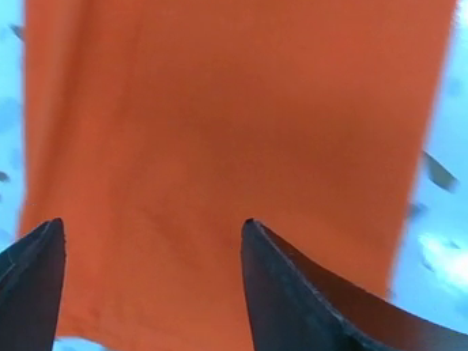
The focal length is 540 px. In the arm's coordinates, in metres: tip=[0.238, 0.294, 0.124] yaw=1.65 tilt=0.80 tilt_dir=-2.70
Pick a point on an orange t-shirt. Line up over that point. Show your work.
Orange t-shirt: pixel (241, 4)
Where the gripper would land: (233, 177)
Error right in the picture ≈ 0.002 m
Error up in the picture ≈ 0.079 m
Picture right, in the arm's axes = (cos(yaw), sin(yaw)) = (cos(1.65), sin(1.65)) = (-0.079, 0.997)
Picture up, in the arm's axes = (-sin(yaw), cos(yaw)) = (-0.997, -0.079)
Move = error right · picture right + error up · picture up = 0.002 · (-0.079, 0.997) + 0.079 · (-0.997, -0.079) = (-0.079, -0.004) m
Goal = tip + move = (0.238, 0.294) + (-0.079, -0.004) = (0.159, 0.290) m
Distance to move = √((-0.079)² + (-0.004)²) = 0.079 m
Lined up to begin with (within 0.02 m)? 0.079 ≥ 0.02, so no
